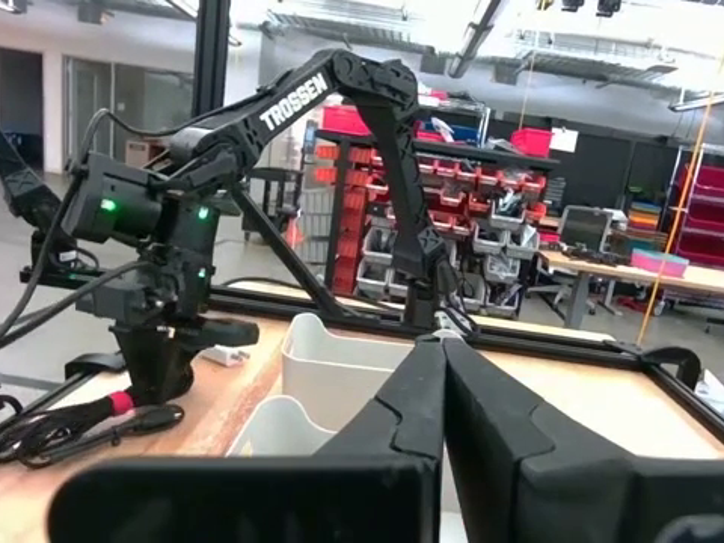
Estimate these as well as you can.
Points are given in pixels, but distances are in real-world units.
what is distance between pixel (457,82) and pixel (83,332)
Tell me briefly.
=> Roughly 12.6 feet.
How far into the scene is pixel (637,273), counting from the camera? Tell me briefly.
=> About 7.0 feet.
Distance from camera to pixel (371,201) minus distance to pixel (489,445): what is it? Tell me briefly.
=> Something like 7.8 feet.
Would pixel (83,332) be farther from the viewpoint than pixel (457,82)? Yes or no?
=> no
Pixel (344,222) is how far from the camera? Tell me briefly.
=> It's 8.3 feet away.
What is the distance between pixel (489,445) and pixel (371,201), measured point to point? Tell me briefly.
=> I'd say 7.9 feet.
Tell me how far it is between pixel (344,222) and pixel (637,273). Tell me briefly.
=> About 4.7 feet.
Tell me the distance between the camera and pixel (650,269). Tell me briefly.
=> It's roughly 7.3 feet from the lens.
